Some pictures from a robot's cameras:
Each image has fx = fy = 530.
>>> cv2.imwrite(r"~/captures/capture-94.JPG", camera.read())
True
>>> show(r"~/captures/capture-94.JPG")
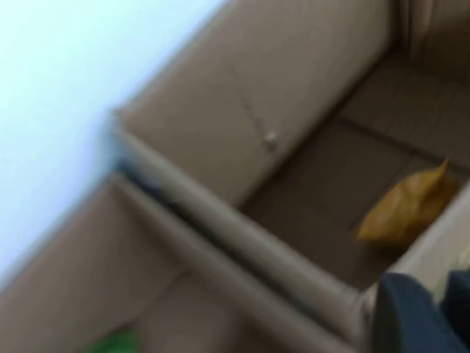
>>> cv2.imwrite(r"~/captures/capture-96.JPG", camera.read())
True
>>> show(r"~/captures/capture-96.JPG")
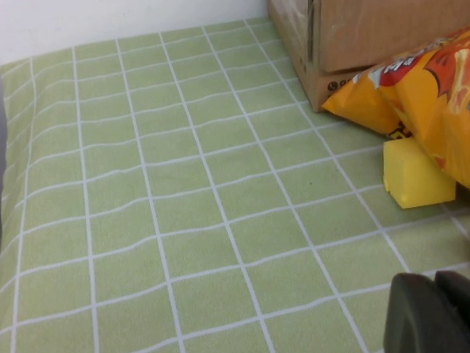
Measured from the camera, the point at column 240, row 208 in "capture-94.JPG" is 0.48 meters away.
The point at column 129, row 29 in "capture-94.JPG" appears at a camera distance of 0.30 meters.
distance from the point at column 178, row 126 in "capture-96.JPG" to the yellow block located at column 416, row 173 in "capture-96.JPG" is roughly 0.21 meters
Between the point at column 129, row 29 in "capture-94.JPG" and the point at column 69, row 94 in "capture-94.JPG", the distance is 0.05 meters.
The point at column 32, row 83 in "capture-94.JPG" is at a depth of 0.28 meters.
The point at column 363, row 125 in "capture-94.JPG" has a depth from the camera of 0.50 meters.
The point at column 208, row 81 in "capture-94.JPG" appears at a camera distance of 0.36 meters.
